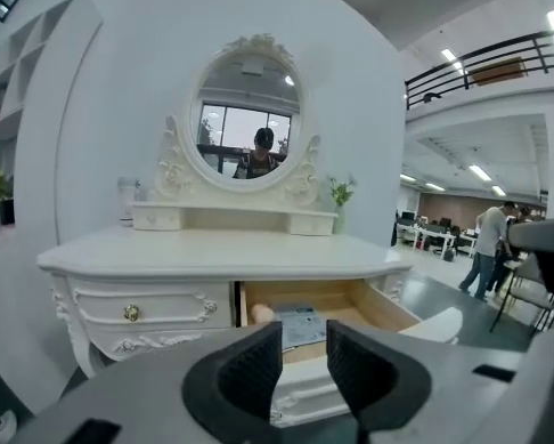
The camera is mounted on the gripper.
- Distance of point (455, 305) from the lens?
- The z-distance from the camera to point (455, 305) is 1.320 meters.
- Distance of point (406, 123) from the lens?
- The z-distance from the camera to point (406, 123) is 2.516 meters.
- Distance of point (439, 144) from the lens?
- The z-distance from the camera to point (439, 144) is 2.570 meters.
